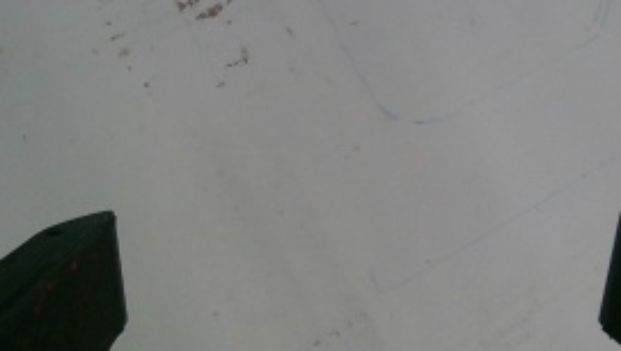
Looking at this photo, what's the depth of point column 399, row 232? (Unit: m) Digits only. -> 0.285
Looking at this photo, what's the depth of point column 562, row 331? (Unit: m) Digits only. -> 0.286
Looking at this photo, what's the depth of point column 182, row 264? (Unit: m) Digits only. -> 0.269
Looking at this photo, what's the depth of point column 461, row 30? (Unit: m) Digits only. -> 0.311
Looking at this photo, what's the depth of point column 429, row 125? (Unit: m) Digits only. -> 0.298
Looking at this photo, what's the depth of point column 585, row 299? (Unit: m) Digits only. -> 0.291
